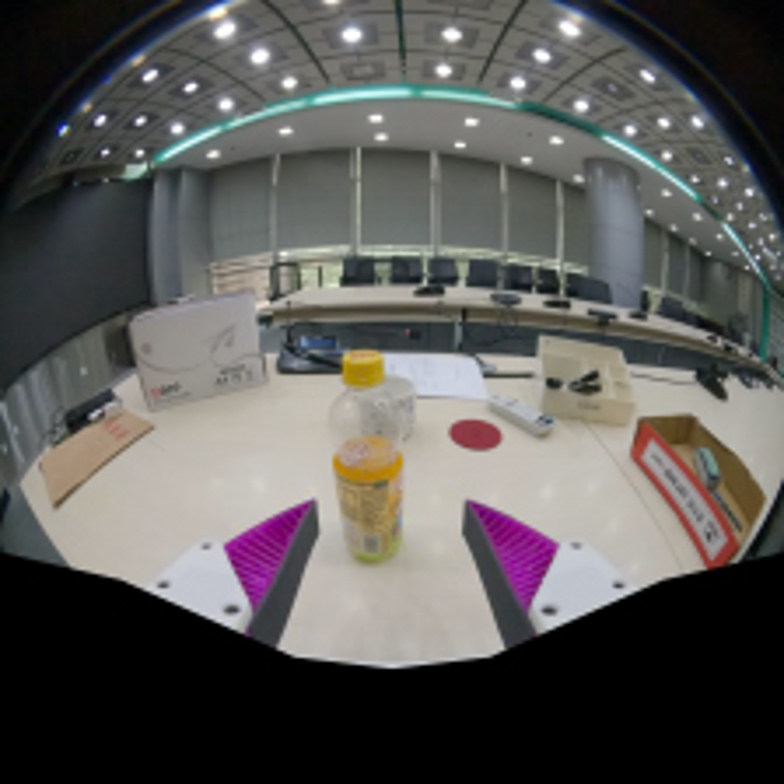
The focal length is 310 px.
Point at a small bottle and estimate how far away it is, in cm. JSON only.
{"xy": [365, 421], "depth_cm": 21.7}
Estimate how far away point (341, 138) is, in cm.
343.8
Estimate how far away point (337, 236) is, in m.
4.67
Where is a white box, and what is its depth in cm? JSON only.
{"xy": [197, 348], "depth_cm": 56.5}
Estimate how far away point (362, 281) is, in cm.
464.0
